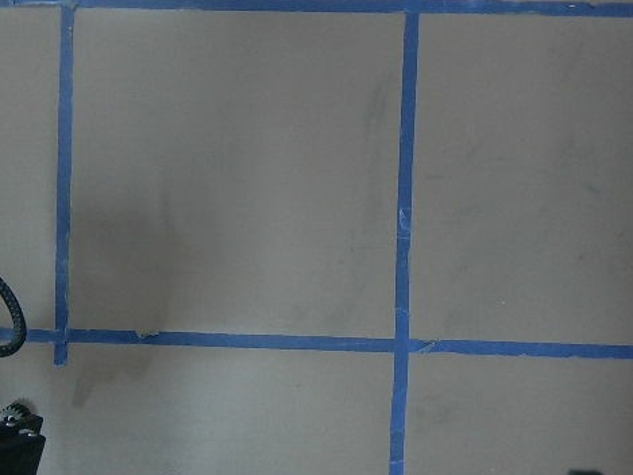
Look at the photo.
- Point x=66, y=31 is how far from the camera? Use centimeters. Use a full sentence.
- Measured from the camera, point x=66, y=31 is 45.5 centimeters away.
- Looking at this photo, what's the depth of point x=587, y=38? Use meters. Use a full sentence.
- The range from the camera to point x=587, y=38 is 0.440 meters.
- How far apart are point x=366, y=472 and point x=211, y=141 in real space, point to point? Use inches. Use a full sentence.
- The distance from point x=366, y=472 to point x=211, y=141 is 10.4 inches.
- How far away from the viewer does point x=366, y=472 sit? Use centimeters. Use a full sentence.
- The depth of point x=366, y=472 is 44.9 centimeters.
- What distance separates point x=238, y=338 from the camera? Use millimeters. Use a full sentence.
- The distance from the camera to point x=238, y=338 is 452 millimeters.
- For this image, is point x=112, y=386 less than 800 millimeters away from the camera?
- yes
